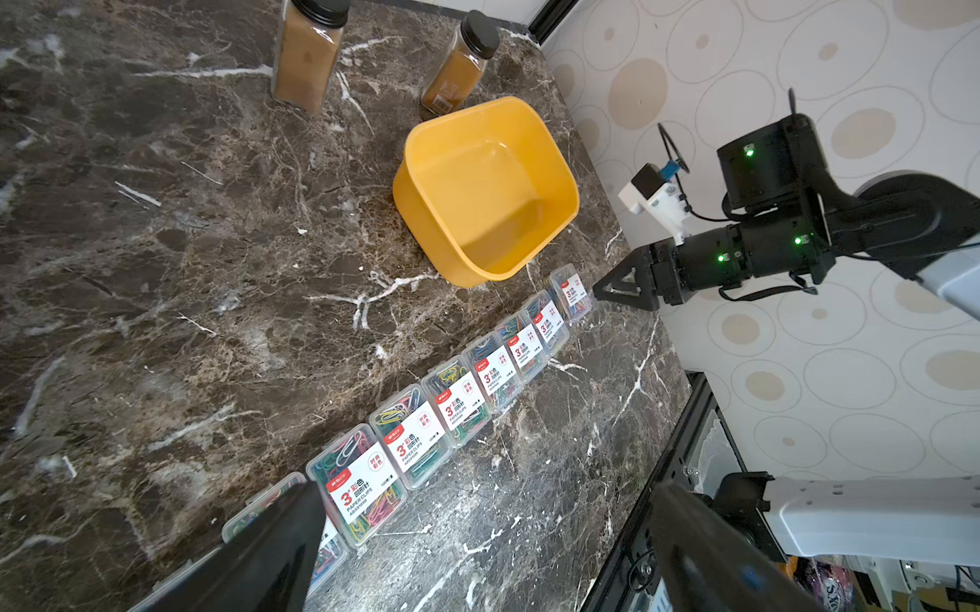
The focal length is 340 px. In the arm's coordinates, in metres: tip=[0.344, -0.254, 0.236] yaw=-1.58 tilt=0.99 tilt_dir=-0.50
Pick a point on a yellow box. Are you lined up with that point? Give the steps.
Yellow box: at (485, 181)
Where the gripper would land if it went straight down: (322, 466)
Error right in the picture ≈ 0.153 m
Error up in the picture ≈ 0.315 m
Picture right, in the arm's axes = (cos(yaw), sin(yaw)) = (cos(-1.58), sin(-1.58)) = (-0.009, -1.000)
Picture up, in the arm's axes = (-sin(yaw), cos(yaw)) = (1.000, -0.009)
Move = error right × picture right + error up × picture up = 0.153 × (-0.009, -1.000) + 0.315 × (1.000, -0.009) = (0.314, -0.156) m
Target = tip + move = (0.344, -0.254) + (0.314, -0.156) = (0.658, -0.410) m
Length of the move = √(0.314² + (-0.156)²) = 0.351 m
Lined up (within 0.02 m)? 0.351 ≥ 0.02, so no
